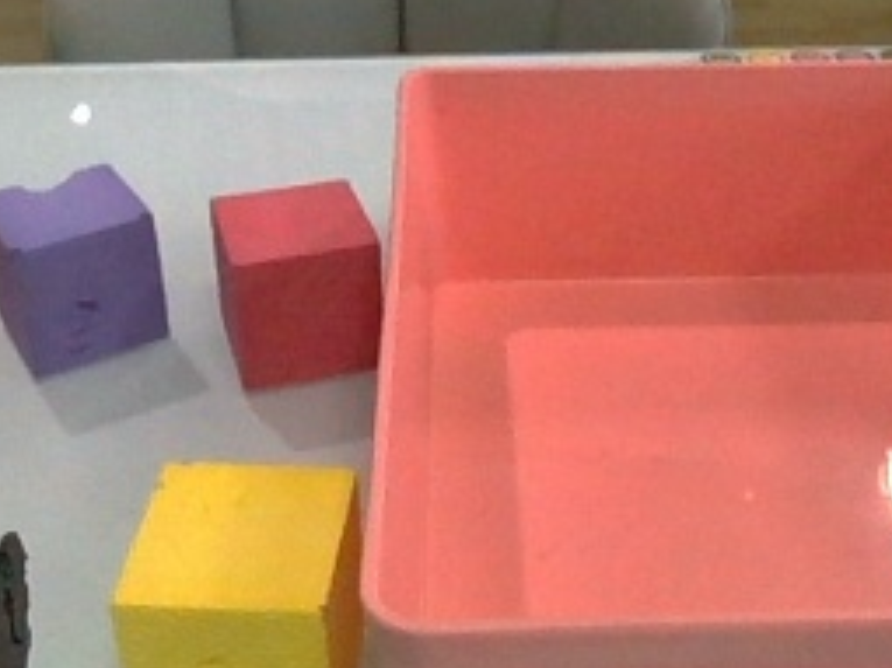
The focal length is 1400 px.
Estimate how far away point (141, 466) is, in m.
0.530
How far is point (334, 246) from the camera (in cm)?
54.4
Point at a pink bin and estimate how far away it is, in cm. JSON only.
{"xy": [809, 442], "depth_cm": 52.9}
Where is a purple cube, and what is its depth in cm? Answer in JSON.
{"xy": [71, 250], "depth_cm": 55.4}
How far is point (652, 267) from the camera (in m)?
0.626
